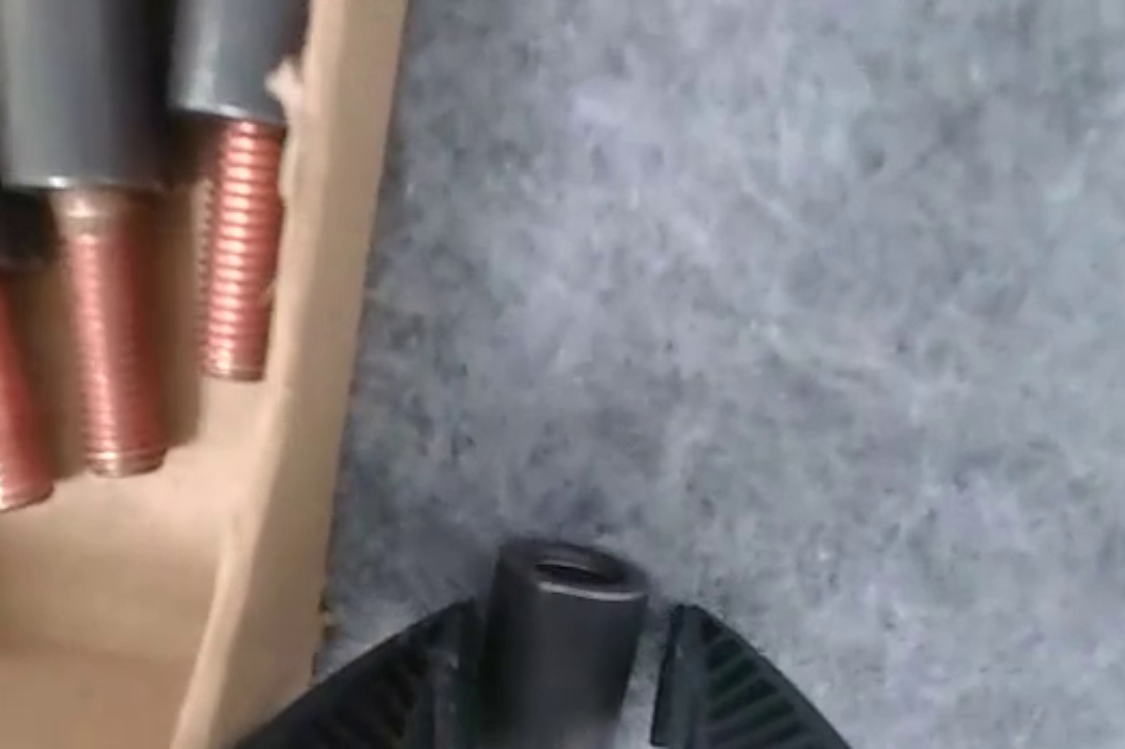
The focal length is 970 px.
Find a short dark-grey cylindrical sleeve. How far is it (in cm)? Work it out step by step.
Pixel: (550, 717)
Endpoints: (479, 685), (620, 716)
Span in the image = sqrt((620 - 479)^2 + (716 - 685)^2) = 144 px
Real span ≈ 1.7 cm
Depth = focal length * real span / span in the image = 970 * 1.7 / 144 = 11.5 cm
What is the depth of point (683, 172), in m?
0.122
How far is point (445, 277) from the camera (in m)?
0.126
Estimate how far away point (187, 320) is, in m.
0.128
